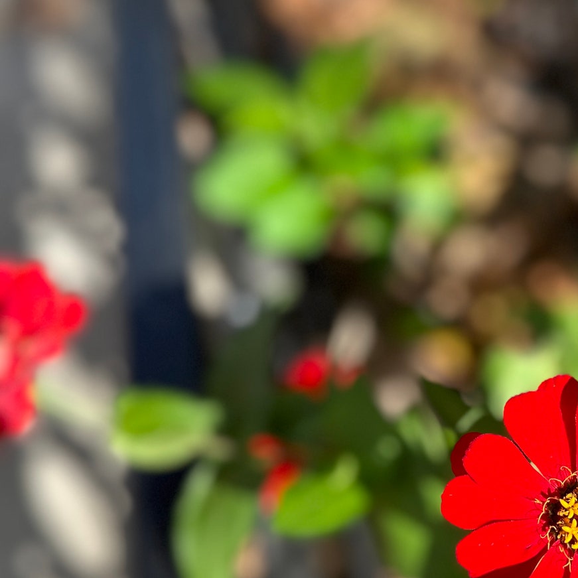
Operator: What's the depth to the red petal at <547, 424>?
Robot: approx. 15.9 inches
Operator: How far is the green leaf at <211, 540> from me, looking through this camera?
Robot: approx. 19.9 inches
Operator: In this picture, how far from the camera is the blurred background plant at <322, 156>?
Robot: approx. 25.0 inches
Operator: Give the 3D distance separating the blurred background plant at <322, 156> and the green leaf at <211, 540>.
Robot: approx. 7.0 inches
